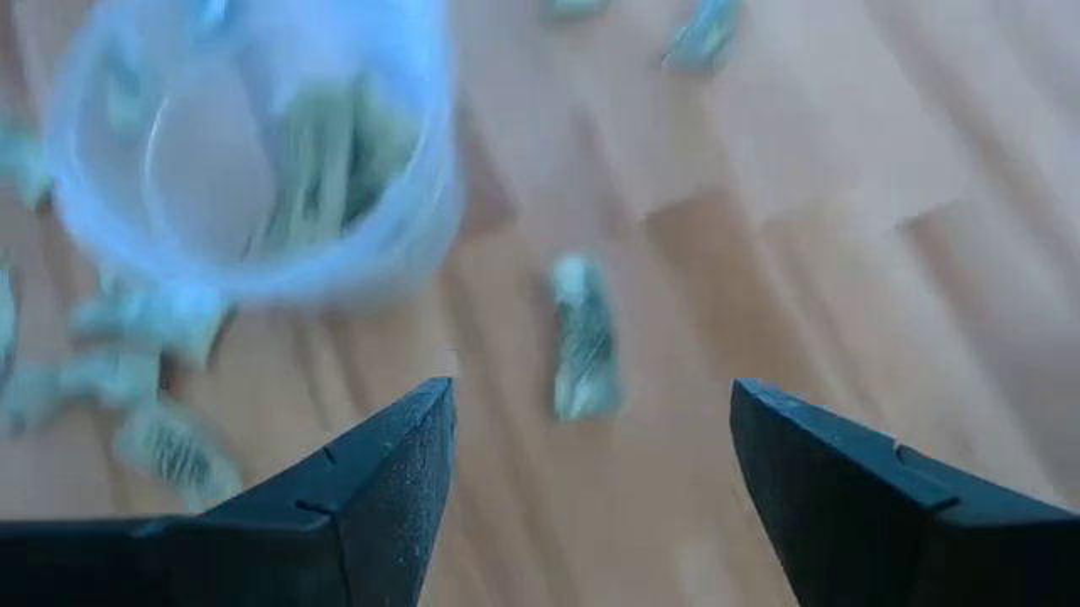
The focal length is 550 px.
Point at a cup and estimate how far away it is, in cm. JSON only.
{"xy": [253, 152], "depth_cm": 23.3}
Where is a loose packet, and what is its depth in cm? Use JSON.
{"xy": [583, 338], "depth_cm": 20.8}
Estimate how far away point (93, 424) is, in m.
0.21
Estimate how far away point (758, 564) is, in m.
0.19
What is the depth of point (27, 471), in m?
0.21
